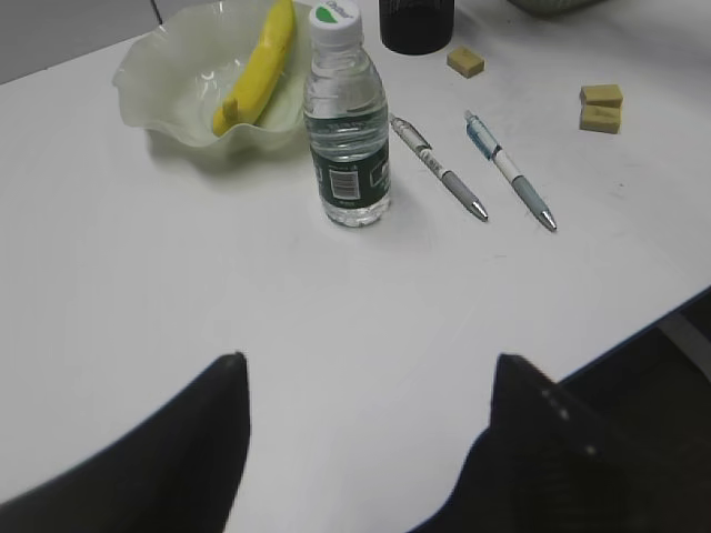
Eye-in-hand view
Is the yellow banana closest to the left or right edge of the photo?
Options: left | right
left
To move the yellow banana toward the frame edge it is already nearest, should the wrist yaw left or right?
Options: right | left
right
